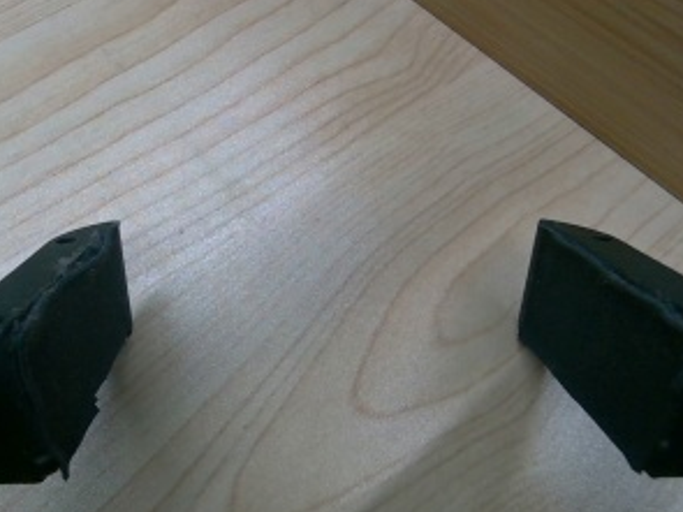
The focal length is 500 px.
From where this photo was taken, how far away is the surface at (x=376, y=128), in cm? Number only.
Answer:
12.3
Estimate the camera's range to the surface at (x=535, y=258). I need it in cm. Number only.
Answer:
8.9
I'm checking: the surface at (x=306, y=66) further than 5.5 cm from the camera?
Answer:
yes
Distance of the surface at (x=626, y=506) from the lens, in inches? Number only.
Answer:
3.6
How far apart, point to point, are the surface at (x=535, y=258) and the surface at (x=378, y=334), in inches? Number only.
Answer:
1.3
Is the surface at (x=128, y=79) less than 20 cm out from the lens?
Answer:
yes
